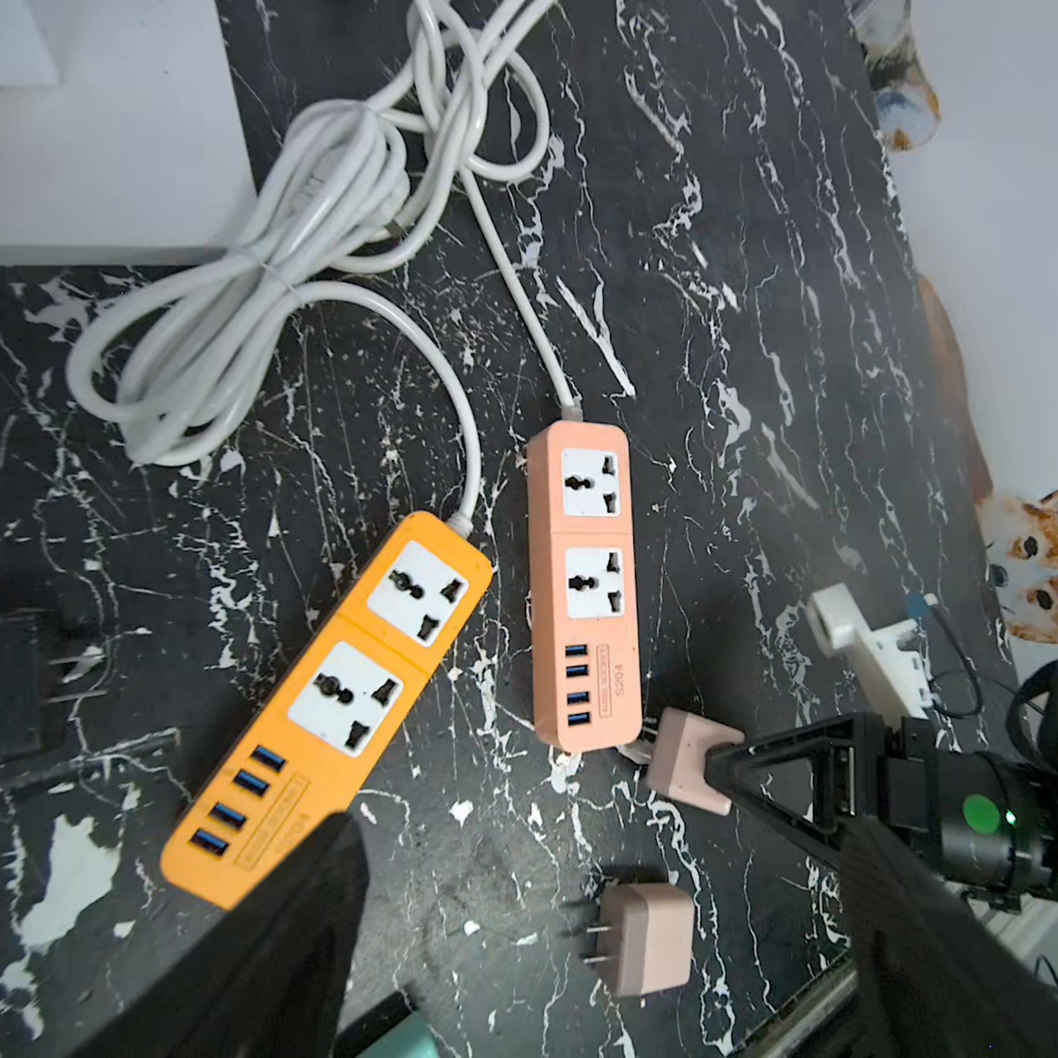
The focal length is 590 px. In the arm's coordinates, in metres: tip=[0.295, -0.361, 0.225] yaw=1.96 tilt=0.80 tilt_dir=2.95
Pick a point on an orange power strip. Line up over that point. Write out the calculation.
Orange power strip: at (331, 704)
Where the gripper would land: (398, 717)
Gap right in the picture ≈ -0.026 m
Gap up in the picture ≈ 0.007 m
Picture right, in the arm's axes = (cos(yaw), sin(yaw)) = (cos(1.96), sin(1.96)) = (-0.379, 0.925)
Picture up, in the arm's axes = (-sin(yaw), cos(yaw)) = (-0.925, -0.379)
Move = gap right × picture right + gap up × picture up = -0.026 × (-0.379, 0.925) + 0.007 × (-0.925, -0.379) = (0.003, -0.027) m
New position = tip + move = (0.295, -0.361) + (0.003, -0.027) = (0.298, -0.388) m
Length of the move = √(0.003² + (-0.027)²) = 0.027 m
Lined up already (within 0.02 m)? 0.027 ≥ 0.02, so no
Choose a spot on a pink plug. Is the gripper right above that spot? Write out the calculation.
Pink plug: at (689, 761)
Where the gripper would land: (398, 717)
Gap right in the picture ≈ 0.148 m
Gap up in the picture ≈ -0.030 m
Picture right, in the arm's axes = (cos(yaw), sin(yaw)) = (cos(1.96), sin(1.96)) = (-0.379, 0.925)
Picture up, in the arm's axes = (-sin(yaw), cos(yaw)) = (-0.925, -0.379)
Move = gap right × picture right + gap up × picture up = 0.148 × (-0.379, 0.925) + (-0.030) × (-0.925, -0.379) = (-0.028, 0.148) m
New position = tip + move = (0.295, -0.361) + (-0.028, 0.148) = (0.267, -0.213) m
Length of the move = √((-0.028)² + 0.148²) = 0.151 m
Lined up (within 0.02 m)? 0.151 ≥ 0.02, so no
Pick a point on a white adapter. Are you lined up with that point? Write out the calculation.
White adapter: at (648, 939)
Where the gripper would land: (398, 717)
Gap right in the picture ≈ 0.127 m
Gap up in the picture ≈ -0.109 m
Picture right, in the arm's axes = (cos(yaw), sin(yaw)) = (cos(1.96), sin(1.96)) = (-0.379, 0.925)
Picture up, in the arm's axes = (-sin(yaw), cos(yaw)) = (-0.925, -0.379)
Move = gap right × picture right + gap up × picture up = 0.127 × (-0.379, 0.925) + (-0.109) × (-0.925, -0.379) = (0.053, 0.159) m
New position = tip + move = (0.295, -0.361) + (0.053, 0.159) = (0.348, -0.202) m
Length of the move = √(0.053² + 0.159²) = 0.168 m
Lined up (within 0.02 m)? 0.168 ≥ 0.02, so no
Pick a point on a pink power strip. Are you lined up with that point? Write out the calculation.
Pink power strip: at (582, 587)
Where the gripper would land: (398, 717)
Gap right in the picture ≈ 0.086 m
Gap up in the picture ≈ 0.054 m
Picture right, in the arm's axes = (cos(yaw), sin(yaw)) = (cos(1.96), sin(1.96)) = (-0.379, 0.925)
Picture up, in the arm's axes = (-sin(yaw), cos(yaw)) = (-0.925, -0.379)
Move = gap right × picture right + gap up × picture up = 0.086 × (-0.379, 0.925) + 0.054 × (-0.925, -0.379) = (-0.083, 0.059) m
New position = tip + move = (0.295, -0.361) + (-0.083, 0.059) = (0.212, -0.302) m
Length of the move = √((-0.083)² + 0.059²) = 0.102 m
Lined up (within 0.02 m)? 0.102 ≥ 0.02, so no
